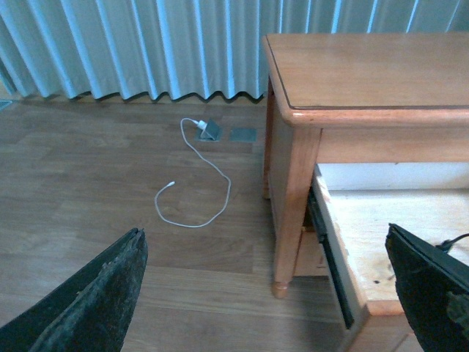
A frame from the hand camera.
Horizontal alignment with the drawer near (366, 227) requires moving which way, left or right?
=> right
Would a 20 inches advance of the TCP along its approach vector fall short of the drawer near (366, 227)? Reply YES or NO.
=> NO
